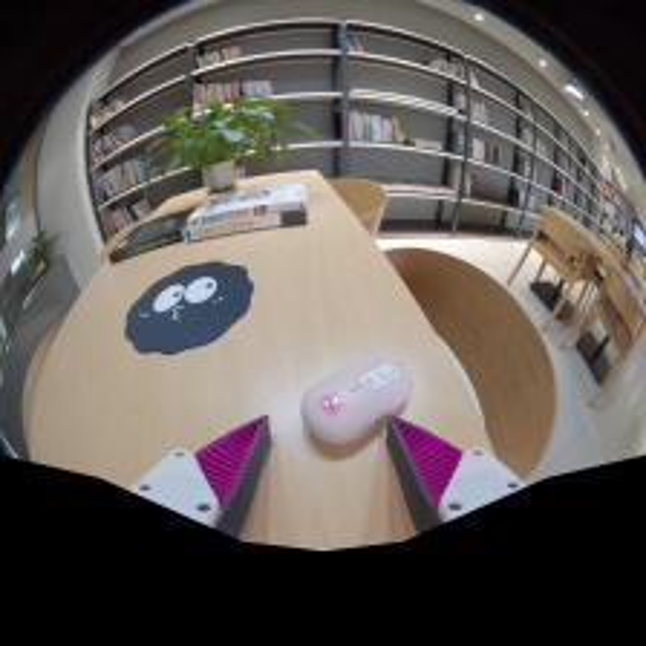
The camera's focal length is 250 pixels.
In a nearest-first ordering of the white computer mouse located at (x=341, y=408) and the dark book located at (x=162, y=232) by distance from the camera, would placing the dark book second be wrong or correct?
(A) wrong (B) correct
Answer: (B)
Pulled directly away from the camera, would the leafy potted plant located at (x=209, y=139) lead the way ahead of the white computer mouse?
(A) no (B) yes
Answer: (B)
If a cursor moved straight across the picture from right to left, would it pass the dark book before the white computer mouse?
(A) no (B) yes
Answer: (A)
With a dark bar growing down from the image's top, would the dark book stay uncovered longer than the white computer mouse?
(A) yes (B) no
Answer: (B)
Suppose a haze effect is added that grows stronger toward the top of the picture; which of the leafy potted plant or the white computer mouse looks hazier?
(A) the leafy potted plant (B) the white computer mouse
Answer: (A)
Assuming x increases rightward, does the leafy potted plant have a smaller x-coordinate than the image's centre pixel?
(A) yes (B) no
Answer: (A)
